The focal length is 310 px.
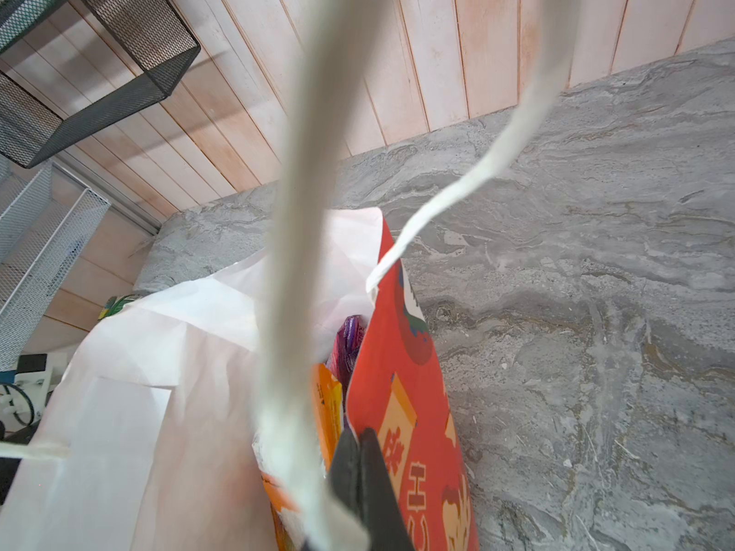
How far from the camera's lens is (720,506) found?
23.2cm

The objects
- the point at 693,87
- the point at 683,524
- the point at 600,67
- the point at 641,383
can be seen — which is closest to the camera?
the point at 683,524

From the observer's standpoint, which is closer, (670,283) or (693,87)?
(670,283)

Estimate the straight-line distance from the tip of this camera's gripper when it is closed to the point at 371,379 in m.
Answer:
0.020

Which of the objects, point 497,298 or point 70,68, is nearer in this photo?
point 497,298

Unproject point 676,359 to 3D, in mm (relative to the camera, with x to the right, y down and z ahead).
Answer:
(265, 67, 276)

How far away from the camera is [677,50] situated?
1.364ft

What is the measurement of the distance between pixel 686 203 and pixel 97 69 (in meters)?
0.818

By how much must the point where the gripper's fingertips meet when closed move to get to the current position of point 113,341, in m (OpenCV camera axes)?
(-0.179, -0.004, 0.121)

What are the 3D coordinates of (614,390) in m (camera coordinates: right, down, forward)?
(0.217, 0.095, 0.281)

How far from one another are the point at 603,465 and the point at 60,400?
0.410 meters

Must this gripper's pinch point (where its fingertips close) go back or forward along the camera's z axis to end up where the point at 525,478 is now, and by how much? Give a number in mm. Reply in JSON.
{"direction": "forward", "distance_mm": 180}

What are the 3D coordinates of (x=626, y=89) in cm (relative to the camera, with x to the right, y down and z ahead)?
(34.3, -23.2, 42.0)

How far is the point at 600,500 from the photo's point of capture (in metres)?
0.253

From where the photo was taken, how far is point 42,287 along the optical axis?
49.8 centimetres

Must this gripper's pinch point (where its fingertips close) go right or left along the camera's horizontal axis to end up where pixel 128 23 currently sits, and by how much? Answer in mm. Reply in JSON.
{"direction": "left", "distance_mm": 337}

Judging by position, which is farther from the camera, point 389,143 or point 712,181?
point 389,143

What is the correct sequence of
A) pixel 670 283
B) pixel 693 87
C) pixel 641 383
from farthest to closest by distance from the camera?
pixel 693 87 → pixel 670 283 → pixel 641 383

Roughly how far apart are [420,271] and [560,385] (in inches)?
7.41

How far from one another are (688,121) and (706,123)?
0.048 feet

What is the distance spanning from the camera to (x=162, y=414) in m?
0.206

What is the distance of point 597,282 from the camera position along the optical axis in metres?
0.326

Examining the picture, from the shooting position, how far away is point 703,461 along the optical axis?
244mm

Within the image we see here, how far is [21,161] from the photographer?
0.455m

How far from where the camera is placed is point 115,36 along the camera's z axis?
298 mm

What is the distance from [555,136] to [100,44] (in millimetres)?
682

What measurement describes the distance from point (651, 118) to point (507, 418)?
384 mm
